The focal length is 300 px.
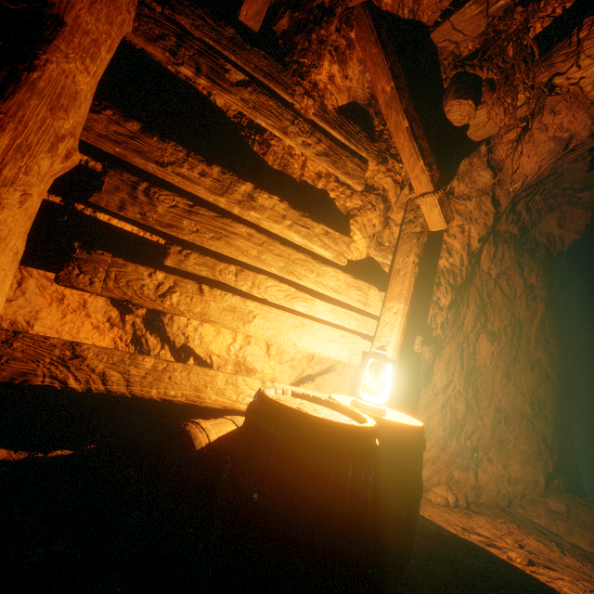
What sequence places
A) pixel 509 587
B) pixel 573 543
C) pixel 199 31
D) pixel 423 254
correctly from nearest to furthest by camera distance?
pixel 199 31 → pixel 509 587 → pixel 423 254 → pixel 573 543

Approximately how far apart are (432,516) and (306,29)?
4.62 m

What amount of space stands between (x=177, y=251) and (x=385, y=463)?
1.73 m

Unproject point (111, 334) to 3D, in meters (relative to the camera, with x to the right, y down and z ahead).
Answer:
(-1.41, 0.29, 2.25)

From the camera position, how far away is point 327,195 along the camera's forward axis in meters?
2.70

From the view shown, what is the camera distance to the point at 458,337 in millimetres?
4000

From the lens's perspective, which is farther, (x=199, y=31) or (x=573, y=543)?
(x=573, y=543)

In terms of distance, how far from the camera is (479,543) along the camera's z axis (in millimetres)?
2807

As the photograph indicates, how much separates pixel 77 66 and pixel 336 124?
1801mm

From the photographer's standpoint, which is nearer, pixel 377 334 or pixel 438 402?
pixel 377 334

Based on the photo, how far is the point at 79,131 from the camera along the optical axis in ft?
5.00

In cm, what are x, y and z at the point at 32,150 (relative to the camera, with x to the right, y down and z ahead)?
(-118, -65, 132)

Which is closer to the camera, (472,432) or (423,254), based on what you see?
(423,254)

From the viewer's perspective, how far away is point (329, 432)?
1.18 meters

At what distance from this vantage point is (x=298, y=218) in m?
2.32

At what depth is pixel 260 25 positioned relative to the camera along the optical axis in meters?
2.17

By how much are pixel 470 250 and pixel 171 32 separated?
3.53 m

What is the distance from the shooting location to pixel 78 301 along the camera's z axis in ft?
6.90

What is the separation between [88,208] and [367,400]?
2.28 meters

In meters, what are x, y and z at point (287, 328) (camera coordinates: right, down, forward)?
(-0.07, 0.24, 2.29)

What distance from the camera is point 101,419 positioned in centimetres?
226

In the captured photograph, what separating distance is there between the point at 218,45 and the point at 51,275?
75.1 inches

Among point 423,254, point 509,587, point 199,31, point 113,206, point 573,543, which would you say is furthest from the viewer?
point 573,543
